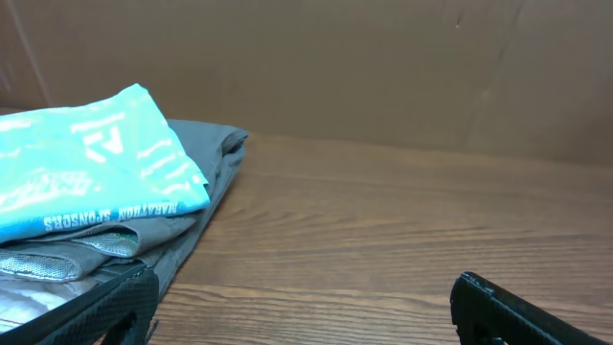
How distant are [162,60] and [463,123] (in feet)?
1.907

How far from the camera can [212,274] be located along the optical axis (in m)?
0.302

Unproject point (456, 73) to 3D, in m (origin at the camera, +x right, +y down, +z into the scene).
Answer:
(0.272, -0.184, 0.568)

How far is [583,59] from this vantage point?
562mm

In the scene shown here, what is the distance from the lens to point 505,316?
0.071 metres

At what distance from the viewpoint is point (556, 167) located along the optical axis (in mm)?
642

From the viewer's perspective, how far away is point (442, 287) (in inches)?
12.69

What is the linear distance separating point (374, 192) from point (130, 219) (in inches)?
12.95

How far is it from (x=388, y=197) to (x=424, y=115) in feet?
0.779

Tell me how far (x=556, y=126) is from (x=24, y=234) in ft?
2.739

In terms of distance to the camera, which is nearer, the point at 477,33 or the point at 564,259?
the point at 564,259

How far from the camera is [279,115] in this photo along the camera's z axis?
0.602m

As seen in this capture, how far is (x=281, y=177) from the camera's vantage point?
1.564 ft

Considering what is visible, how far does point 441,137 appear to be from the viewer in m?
0.637

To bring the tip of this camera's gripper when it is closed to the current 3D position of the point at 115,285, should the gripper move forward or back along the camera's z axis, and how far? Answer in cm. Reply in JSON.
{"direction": "back", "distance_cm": 1.9}

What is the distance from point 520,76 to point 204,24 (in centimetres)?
57.6

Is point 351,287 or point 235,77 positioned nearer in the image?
point 351,287

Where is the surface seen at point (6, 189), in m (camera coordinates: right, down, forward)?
(-0.235, 0.012, 0.240)

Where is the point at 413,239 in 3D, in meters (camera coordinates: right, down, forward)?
(0.131, 0.081, 0.387)

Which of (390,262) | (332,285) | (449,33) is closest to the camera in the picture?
(332,285)

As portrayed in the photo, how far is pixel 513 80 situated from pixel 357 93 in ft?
0.966

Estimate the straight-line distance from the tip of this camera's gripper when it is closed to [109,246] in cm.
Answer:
20.9

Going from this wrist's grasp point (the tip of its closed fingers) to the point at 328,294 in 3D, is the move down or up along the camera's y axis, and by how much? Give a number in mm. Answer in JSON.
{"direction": "down", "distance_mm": 82}

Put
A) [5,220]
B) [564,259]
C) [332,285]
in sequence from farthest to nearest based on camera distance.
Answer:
1. [564,259]
2. [332,285]
3. [5,220]

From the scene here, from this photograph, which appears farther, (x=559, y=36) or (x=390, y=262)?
(x=559, y=36)

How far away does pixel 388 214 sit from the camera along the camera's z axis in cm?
42.6

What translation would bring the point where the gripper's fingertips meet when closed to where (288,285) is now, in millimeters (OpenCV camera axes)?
(-18, 75, 208)
